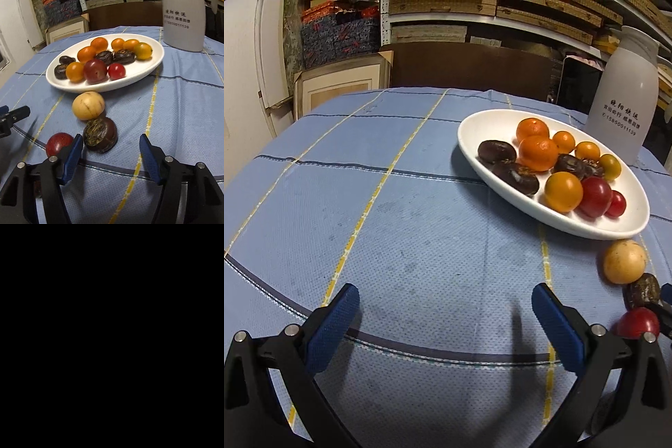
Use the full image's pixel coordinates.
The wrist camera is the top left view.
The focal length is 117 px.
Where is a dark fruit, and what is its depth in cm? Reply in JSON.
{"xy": [99, 136], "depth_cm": 11.8}
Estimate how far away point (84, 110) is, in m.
0.134
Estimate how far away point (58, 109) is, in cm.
18.6
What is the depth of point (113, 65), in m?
0.178
